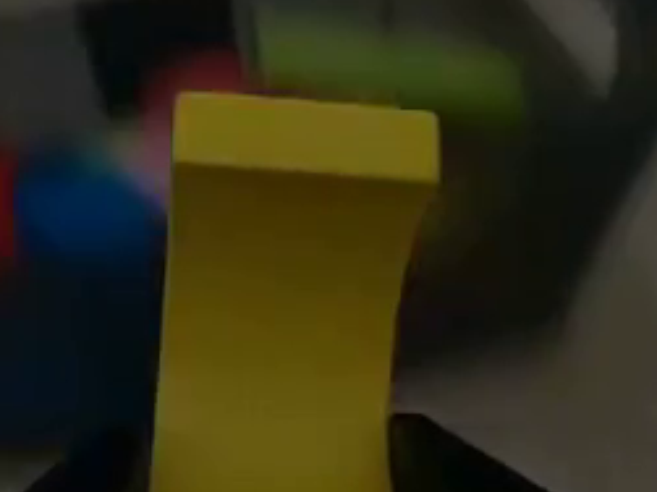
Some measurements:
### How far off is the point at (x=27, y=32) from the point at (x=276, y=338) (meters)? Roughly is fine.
Somewhere around 0.28 m.

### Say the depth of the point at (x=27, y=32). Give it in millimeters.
Close to 337 mm.

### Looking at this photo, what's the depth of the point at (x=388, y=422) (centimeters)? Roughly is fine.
Maybe 10 cm.

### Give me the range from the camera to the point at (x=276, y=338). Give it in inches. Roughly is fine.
The depth is 4 in.

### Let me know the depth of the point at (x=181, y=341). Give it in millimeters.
Around 98 mm.

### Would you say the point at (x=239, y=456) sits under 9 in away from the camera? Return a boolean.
True

